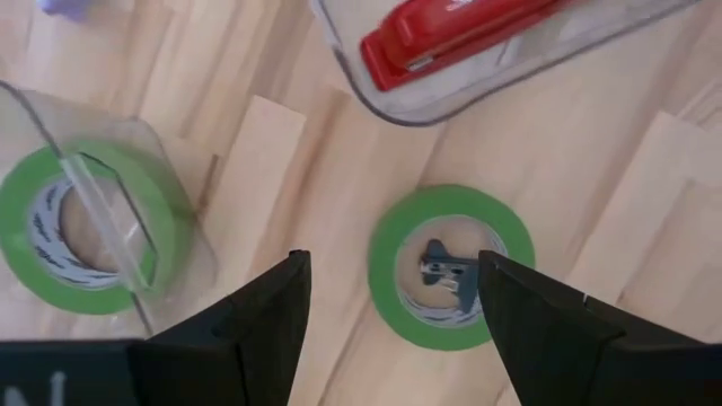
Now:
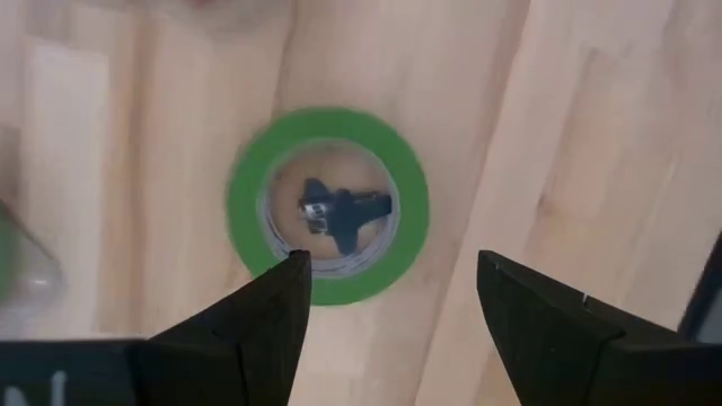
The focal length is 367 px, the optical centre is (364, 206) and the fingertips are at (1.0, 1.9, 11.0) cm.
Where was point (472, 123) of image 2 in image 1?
[577, 219]
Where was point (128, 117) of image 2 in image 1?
[305, 165]
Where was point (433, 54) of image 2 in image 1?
[557, 161]
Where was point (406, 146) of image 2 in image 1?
[522, 227]
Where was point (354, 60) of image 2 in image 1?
[492, 155]
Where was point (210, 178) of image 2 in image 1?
[354, 225]
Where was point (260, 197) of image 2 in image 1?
[400, 252]
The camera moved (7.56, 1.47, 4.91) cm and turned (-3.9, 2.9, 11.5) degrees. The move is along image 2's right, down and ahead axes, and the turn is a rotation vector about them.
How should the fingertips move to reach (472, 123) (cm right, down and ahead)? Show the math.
Same point in image 1: (577, 219)
Lens distortion: small
With the camera's turn undone = (577, 219) rotated by (3.9, -2.9, -11.5) degrees = (550, 154)
Disparity in x = 550 − 472 = 78 px
Pixels from centre = 550 − 364 = 186 px
Depth = (focal length × move right − pixels from centre × move ahead) ÷ disparity = (367 × 7.56 − 186 × 4.91) ÷ 78 = (2774.52 − 913.26) ÷ 78 = 1861.26 ÷ 78 = 23.9 cm
Right of the camera = (x − centre x) × depth ÷ focal length = (472 − 364) × 23.9 ÷ 367 = 7.0 cm
Down from the camera = (y − centre y) × depth ÷ focal length = (123 − 206) × 23.9 ÷ 367 = -5.4 cm
Offset = (right, down, depth) − fingertips = (7.0, -5.4, 23.9) − (1.0, 1.9, 11.0) = (6.0, -7.3, 12.9) cm
Would the fingertips close on that exact spot? no
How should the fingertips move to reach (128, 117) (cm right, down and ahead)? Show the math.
Same point in image 1: (305, 165)
Lens distortion: small
With the camera's turn undone = (305, 165) rotated by (3.9, -2.9, -11.5) degrees = (276, 154)
Disparity in x = 276 − 128 = 148 px
Pixels from centre = 276 − 364 = -88 px
Depth = (focal length × move right − pixels from centre × move ahead) ÷ disparity = (367 × 7.56 − (-88) × 4.91) ÷ 148 = (2774.52 − (-432.08)) ÷ 148 = 3206.6 ÷ 148 = 21.7 cm
Right of the camera ≈ -14.2 cm
Down from the camera ≈ -5.3 cm
Offset = (right, down, depth) − fingertips = (-14.2, -5.3, 21.7) − (1.0, 1.9, 11.0) = (-15.2, -7.2, 10.7) cm
Would the fingertips close on that exact spot? no
